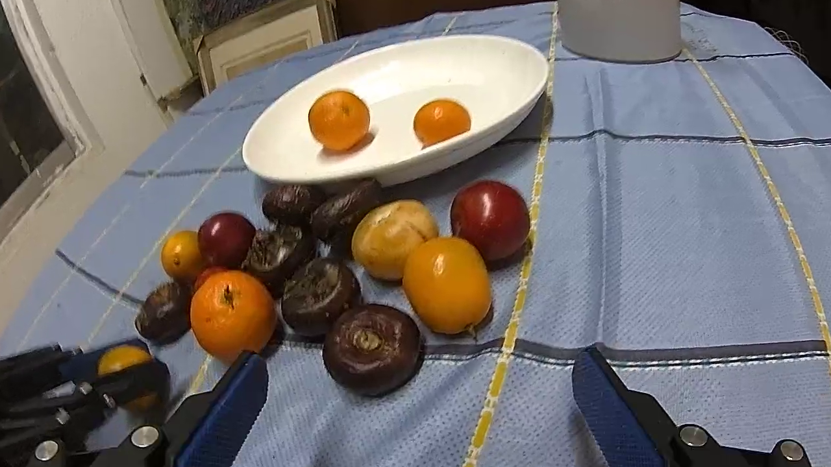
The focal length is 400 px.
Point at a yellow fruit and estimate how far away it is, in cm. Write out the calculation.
Pixel: (391, 229)
Edges: (364, 268), (421, 203)
Apparent span = √((421 − 364)² + (268 − 203)²) = 86 px
Actual span ≈ 4.1 cm
Distance from the camera = focal length × actual span / apparent span = 400 × 4.1 / 86 = 19.1 cm
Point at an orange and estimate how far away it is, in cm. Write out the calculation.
Pixel: (445, 279)
Edges: (433, 238), (460, 332)
Apparent span = √((460 − 433)² + (332 − 238)²) = 98 px
Actual span ≈ 4.0 cm
Distance from the camera = focal length × actual span / apparent span = 400 × 4.0 / 98 = 16.3 cm
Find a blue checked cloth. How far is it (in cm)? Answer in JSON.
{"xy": [665, 255], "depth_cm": 16.6}
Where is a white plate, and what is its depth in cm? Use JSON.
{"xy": [492, 74], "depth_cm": 33.6}
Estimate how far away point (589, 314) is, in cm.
15.6
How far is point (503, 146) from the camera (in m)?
0.27
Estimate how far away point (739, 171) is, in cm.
18.8
